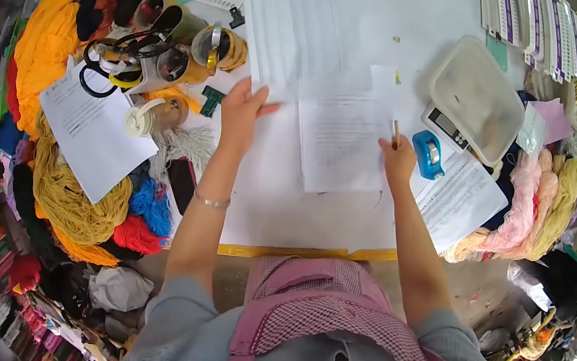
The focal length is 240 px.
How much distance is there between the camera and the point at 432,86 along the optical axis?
15.05 inches

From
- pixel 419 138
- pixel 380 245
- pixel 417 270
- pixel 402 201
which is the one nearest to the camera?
pixel 417 270

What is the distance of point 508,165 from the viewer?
1.494 feet

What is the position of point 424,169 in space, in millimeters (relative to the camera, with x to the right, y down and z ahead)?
(332, -30, 521)

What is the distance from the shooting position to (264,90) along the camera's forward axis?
39.4cm

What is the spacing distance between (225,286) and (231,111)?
181.4 cm

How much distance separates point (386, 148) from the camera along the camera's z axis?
19.45 inches

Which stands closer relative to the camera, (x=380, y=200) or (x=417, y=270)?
(x=417, y=270)

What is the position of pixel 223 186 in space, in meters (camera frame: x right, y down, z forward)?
(-0.103, 0.009, 0.366)

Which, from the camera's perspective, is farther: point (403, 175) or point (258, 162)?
point (258, 162)

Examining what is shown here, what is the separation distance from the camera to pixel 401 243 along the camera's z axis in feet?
1.336

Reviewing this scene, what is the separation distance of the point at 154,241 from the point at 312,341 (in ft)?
1.848

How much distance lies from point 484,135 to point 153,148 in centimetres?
82.2

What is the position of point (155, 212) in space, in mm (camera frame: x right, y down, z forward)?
(-380, 85, 598)

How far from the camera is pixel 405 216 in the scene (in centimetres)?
42.3

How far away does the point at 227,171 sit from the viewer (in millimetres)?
364

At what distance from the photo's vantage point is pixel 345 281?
1.544ft

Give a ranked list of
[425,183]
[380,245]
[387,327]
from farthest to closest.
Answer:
1. [380,245]
2. [425,183]
3. [387,327]

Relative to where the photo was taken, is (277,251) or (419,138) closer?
(419,138)

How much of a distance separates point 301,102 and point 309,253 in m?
0.404

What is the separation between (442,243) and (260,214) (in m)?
0.551

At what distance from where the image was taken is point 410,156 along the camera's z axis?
46.7 centimetres

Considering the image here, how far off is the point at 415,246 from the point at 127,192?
2.068ft
